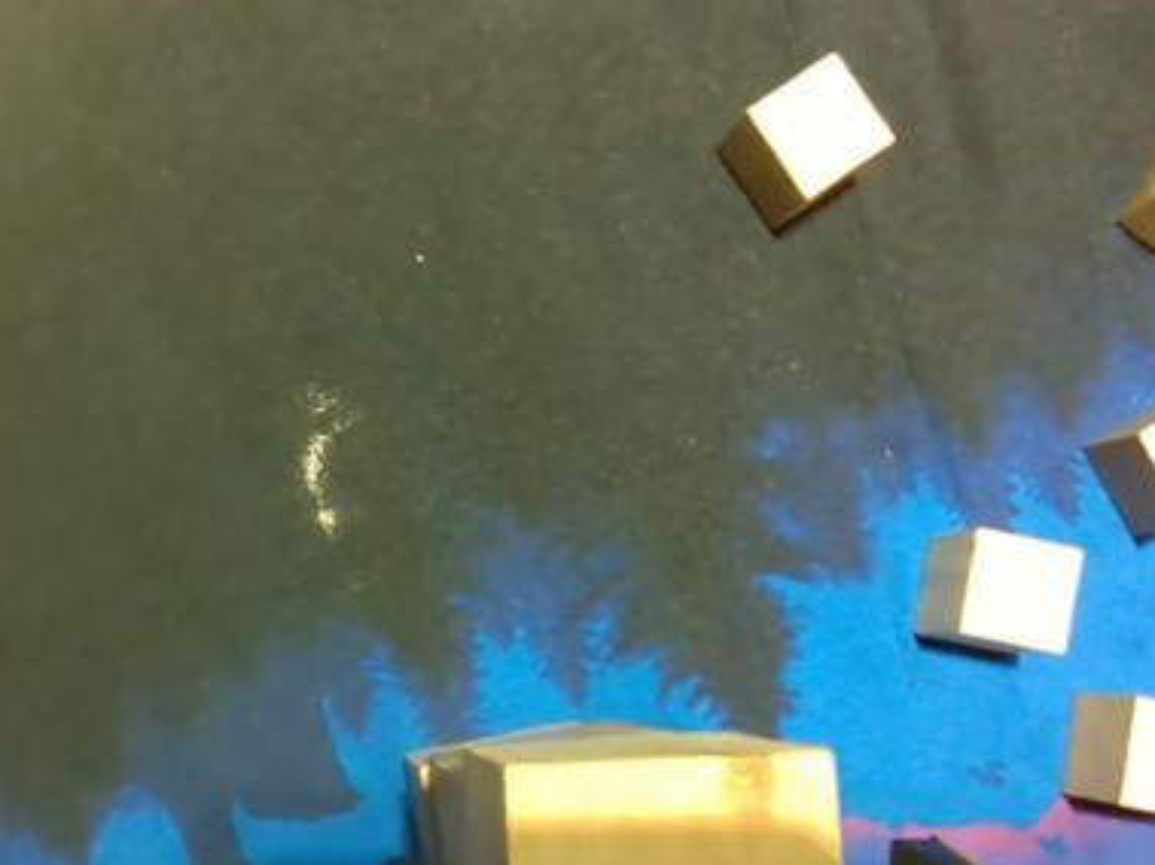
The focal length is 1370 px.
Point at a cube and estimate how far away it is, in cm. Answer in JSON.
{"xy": [1004, 577], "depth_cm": 37.3}
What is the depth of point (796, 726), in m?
0.40
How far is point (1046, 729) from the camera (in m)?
0.40
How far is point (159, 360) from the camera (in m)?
0.39
